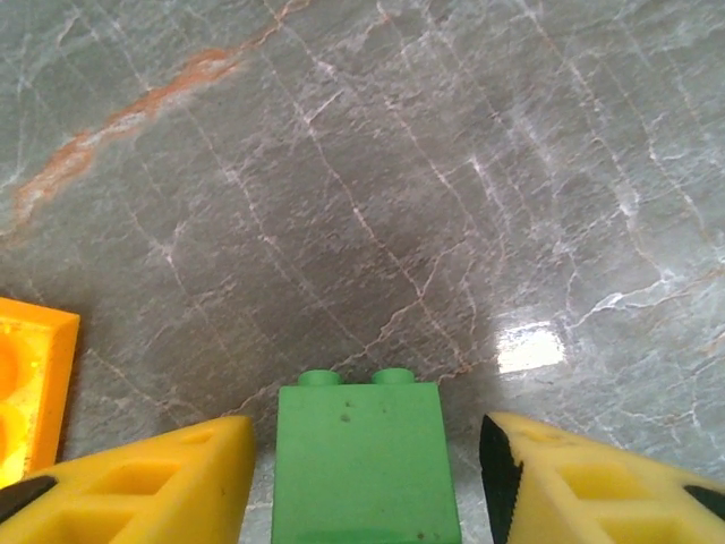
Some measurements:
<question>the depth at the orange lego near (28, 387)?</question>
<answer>Approx. 8.2 cm.</answer>
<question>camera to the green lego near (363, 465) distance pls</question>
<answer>Approx. 7.9 cm.</answer>
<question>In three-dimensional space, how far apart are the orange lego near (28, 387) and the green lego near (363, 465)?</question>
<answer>Approx. 6.4 cm.</answer>
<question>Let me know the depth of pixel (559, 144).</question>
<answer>Approx. 9.4 cm.</answer>
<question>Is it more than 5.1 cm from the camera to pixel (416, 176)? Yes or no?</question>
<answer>Yes.</answer>
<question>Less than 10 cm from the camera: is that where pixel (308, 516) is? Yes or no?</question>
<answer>Yes.</answer>
